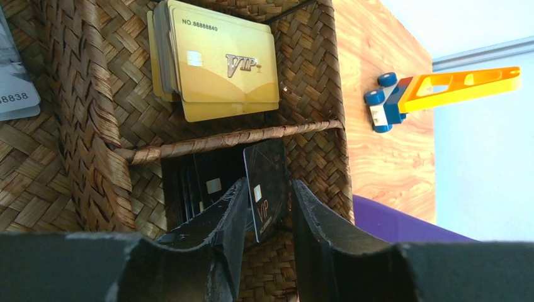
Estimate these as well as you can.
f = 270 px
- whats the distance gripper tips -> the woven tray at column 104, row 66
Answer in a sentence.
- The Euclidean distance from the gripper fingertips to the woven tray at column 104, row 66 is 0.094 m.
